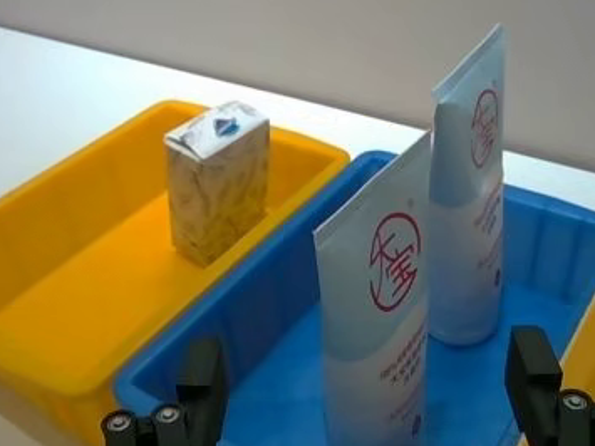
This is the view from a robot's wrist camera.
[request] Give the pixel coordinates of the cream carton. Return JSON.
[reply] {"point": [215, 178]}
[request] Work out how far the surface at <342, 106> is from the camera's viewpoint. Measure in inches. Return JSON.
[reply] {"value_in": 25.2}
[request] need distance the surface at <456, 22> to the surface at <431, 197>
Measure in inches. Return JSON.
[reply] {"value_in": 10.6}
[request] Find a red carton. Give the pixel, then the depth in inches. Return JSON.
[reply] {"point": null, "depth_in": null}
